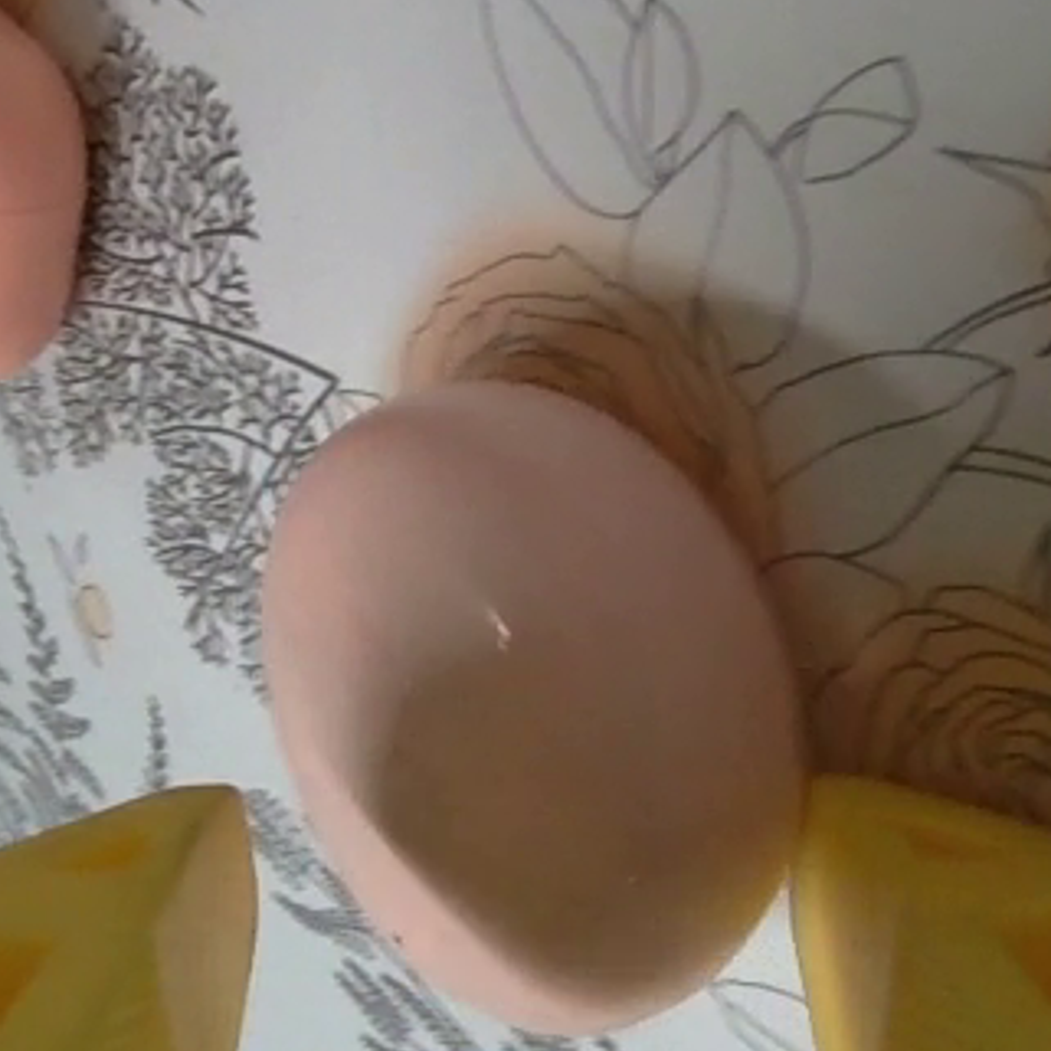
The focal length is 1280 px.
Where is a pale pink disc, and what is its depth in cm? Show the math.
Position in the image: (532, 699)
Endpoints: (398, 396), (670, 1006)
Size in the image = sqrt((670 - 398)**2 + (1006 - 396)**2) = 668 px
Physical size ~ 4.7 cm
Depth = focal length * physical size / size in the image = 1280 * 4.7 / 668 = 9.0 cm
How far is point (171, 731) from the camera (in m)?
0.16
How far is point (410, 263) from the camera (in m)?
0.12
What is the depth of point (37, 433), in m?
0.17
